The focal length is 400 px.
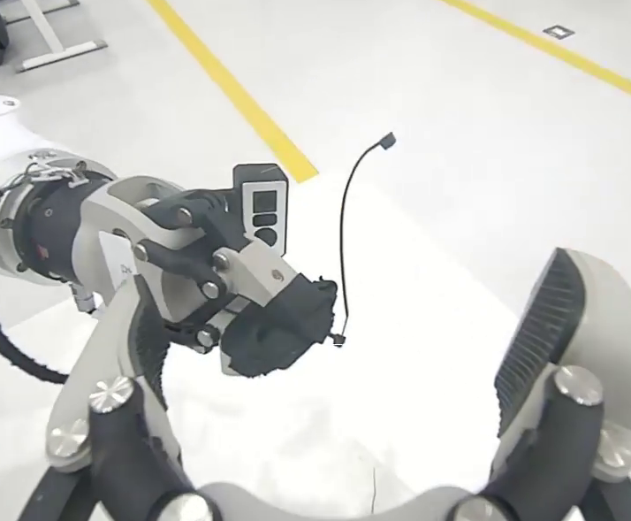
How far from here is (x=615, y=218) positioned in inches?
52.36

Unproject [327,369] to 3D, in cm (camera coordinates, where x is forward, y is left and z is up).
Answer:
(43.5, -1.5, -11.8)

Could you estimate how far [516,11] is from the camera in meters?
2.188

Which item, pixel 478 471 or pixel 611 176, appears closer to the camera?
pixel 478 471

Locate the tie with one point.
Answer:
(387, 141)

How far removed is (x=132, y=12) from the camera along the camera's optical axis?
264.0 cm

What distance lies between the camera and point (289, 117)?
6.075ft

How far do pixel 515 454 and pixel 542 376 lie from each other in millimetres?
19

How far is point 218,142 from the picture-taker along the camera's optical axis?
1789 millimetres

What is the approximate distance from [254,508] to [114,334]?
0.057 meters

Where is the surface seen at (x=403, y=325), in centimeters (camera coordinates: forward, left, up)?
(46.1, -10.5, -7.5)

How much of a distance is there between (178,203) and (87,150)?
200.4 centimetres

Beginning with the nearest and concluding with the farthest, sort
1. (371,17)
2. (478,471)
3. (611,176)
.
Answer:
1. (478,471)
2. (611,176)
3. (371,17)

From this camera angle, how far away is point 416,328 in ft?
1.501

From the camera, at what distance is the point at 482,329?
45.2cm

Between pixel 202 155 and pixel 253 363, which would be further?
pixel 202 155

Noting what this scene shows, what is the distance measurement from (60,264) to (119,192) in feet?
0.182

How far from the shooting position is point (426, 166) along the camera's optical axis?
157.6 cm
